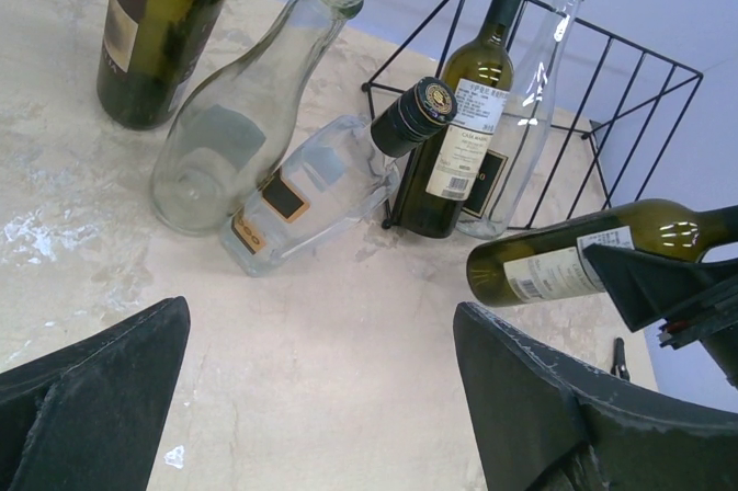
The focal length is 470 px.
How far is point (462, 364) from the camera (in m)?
0.139
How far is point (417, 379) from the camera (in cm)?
53.3
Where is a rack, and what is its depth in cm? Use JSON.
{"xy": [620, 42], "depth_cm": 74.3}
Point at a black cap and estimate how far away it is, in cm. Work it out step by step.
Position in the image: (420, 113)
Edge pixels: (377, 145), (451, 89)
Apparent size = sqrt((451 - 377)^2 + (145 - 89)^2) = 93 px
Physical size ≈ 5.4 cm
Depth = focal length * physical size / apparent size = 470 * 5.4 / 93 = 27.3 cm
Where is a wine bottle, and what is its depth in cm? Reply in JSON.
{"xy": [530, 266], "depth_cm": 46.1}
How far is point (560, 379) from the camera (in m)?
0.086
